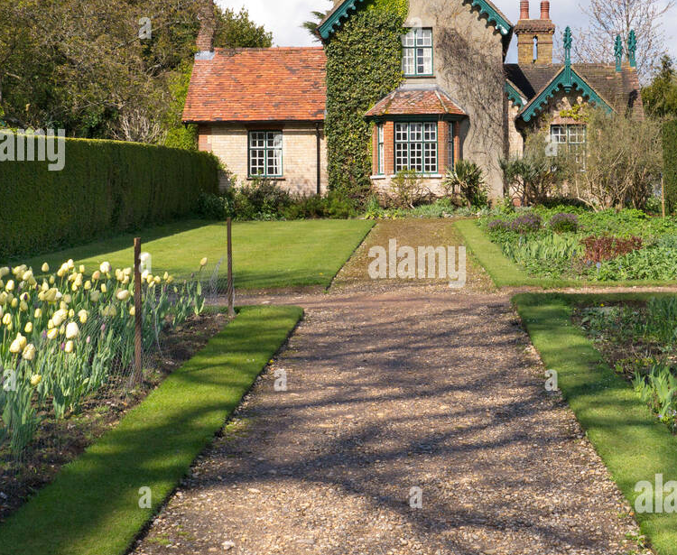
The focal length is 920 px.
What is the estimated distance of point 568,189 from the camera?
28322mm

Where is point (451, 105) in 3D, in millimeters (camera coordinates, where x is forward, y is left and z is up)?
(29497, -3652, 5542)

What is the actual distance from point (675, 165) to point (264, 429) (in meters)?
19.9

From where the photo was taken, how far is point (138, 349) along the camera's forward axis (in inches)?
305

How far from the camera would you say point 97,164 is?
71.3 feet

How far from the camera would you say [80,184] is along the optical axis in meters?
20.7

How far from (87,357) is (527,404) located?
11.5 ft

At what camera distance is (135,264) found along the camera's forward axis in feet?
26.2

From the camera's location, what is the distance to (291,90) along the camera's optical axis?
32.5m

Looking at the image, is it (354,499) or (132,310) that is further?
(132,310)

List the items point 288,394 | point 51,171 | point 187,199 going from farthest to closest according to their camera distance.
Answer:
point 187,199
point 51,171
point 288,394

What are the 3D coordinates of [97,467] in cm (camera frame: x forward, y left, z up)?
(584, 149, -119)

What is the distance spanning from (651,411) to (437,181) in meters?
23.3

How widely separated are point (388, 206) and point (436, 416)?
2273 cm

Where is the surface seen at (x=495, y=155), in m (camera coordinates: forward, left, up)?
(30.13, -5.18, 4.03)

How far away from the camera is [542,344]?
9.08 m

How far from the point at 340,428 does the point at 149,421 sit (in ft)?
4.59

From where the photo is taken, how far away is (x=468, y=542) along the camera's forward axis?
15.4 feet

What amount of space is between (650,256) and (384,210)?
1565cm

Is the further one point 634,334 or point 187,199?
point 187,199

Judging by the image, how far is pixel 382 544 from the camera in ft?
15.4

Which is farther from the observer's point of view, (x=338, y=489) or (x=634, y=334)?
(x=634, y=334)

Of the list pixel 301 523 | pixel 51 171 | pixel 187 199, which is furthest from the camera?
pixel 187 199
